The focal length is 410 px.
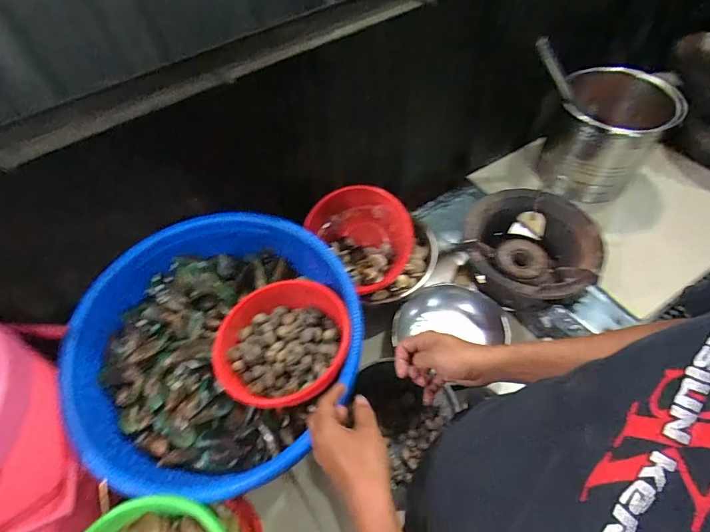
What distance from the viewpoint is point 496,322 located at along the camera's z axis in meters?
0.941

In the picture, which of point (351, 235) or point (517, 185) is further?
point (517, 185)

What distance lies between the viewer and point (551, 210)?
1.018 m

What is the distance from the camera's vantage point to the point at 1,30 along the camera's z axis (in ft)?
2.687

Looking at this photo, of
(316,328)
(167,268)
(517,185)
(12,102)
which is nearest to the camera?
(316,328)

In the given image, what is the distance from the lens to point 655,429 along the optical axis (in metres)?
0.222

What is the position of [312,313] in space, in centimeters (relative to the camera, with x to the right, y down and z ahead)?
(-7.8, 8.7, 74.7)

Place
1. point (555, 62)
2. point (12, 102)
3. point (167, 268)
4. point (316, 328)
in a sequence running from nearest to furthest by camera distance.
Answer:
point (316, 328)
point (167, 268)
point (12, 102)
point (555, 62)

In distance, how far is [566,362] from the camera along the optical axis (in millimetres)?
464

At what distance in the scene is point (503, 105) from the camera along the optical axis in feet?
3.812

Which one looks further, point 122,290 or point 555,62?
point 555,62

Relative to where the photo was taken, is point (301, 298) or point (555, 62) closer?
point (301, 298)

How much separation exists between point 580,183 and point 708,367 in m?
1.090

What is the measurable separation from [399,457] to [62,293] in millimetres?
725

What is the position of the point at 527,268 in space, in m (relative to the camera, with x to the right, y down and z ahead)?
(0.424, 0.007, 1.003)

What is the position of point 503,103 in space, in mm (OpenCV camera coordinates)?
(418, -460, 1150)

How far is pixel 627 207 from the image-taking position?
116.8cm

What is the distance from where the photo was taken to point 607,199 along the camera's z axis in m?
1.184

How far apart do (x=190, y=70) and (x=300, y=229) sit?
30.5cm

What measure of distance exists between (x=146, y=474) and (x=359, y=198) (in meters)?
0.632

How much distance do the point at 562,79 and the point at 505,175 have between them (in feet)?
0.947

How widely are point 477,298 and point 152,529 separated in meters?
0.745

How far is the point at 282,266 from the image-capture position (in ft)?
2.736
